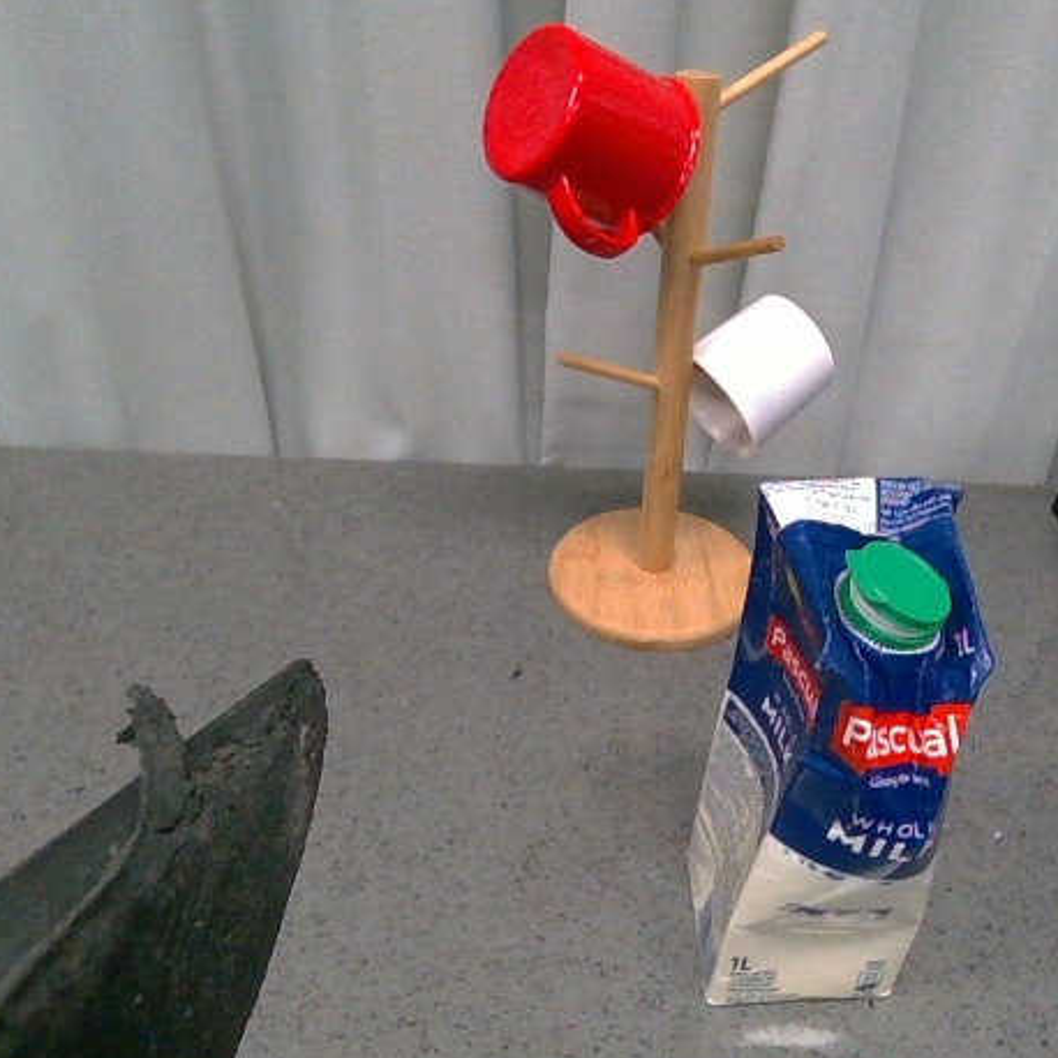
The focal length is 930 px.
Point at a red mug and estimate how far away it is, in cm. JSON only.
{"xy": [590, 130], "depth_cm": 37.1}
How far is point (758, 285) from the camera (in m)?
0.607
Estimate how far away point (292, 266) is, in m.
0.624
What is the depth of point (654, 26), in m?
0.533
